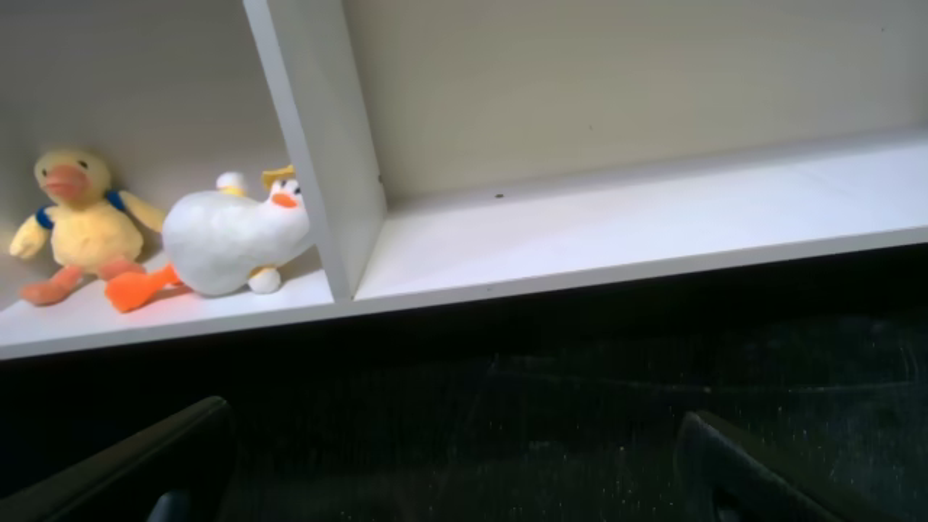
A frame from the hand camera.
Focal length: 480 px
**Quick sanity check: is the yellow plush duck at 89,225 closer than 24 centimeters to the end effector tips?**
Nope.

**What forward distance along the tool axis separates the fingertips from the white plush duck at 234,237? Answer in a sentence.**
The forward offset of the white plush duck at 234,237 from the gripper's fingertips along the gripper's axis is 22.1 centimeters.

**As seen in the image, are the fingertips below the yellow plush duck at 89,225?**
Yep.

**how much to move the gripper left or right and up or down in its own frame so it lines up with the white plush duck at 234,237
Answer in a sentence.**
The alignment correction needed for the white plush duck at 234,237 in the gripper frame is 16.1 centimeters left and 6.4 centimeters down.

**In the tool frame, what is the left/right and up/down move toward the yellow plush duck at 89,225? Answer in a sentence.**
The alignment correction needed for the yellow plush duck at 89,225 in the end effector's frame is 32.1 centimeters left and 8.5 centimeters down.

